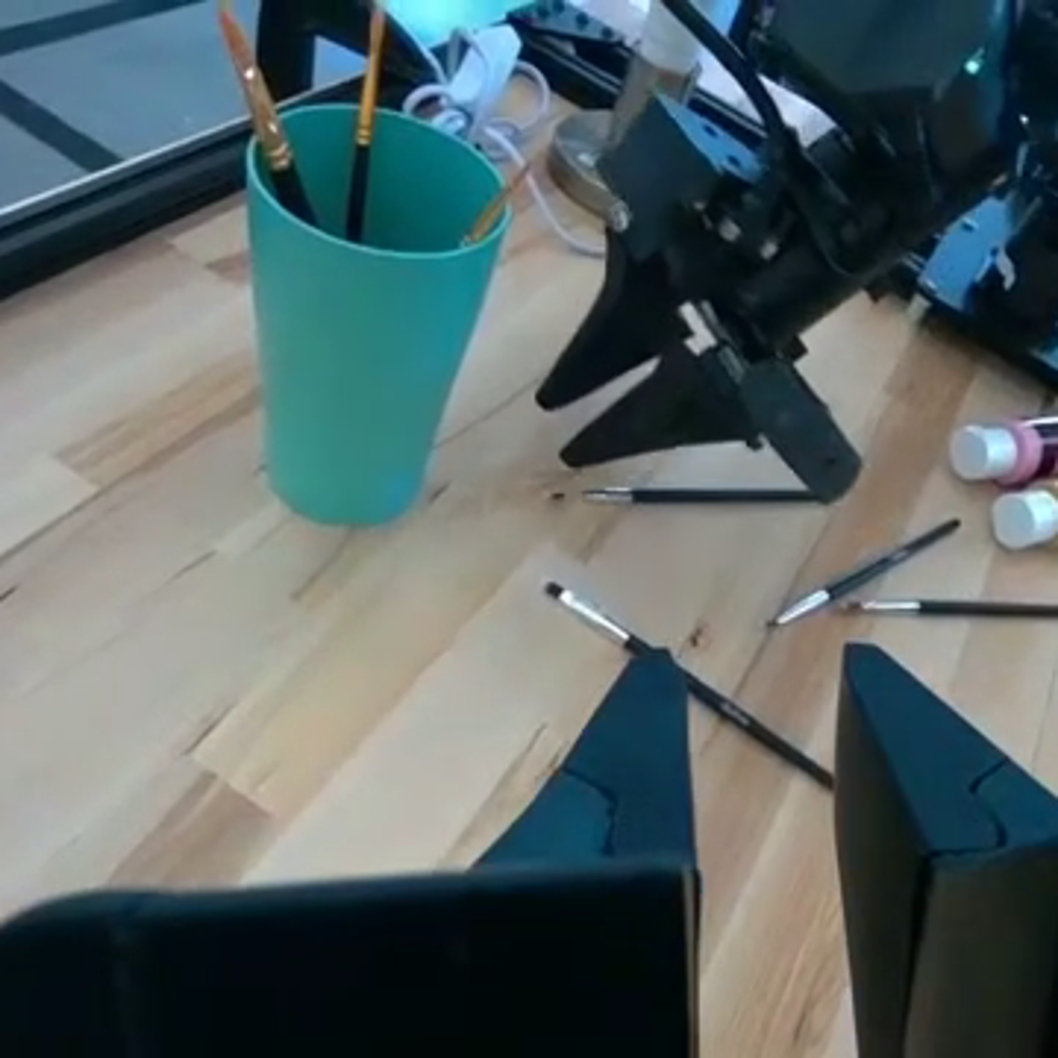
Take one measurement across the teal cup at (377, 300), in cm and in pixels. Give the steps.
Real size: about 14.0 cm
Edges: (377, 116), (377, 521)
Size in pixels = 521 - 116 = 405 px
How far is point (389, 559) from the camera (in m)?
0.35
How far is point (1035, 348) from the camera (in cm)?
57.4
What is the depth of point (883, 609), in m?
0.42
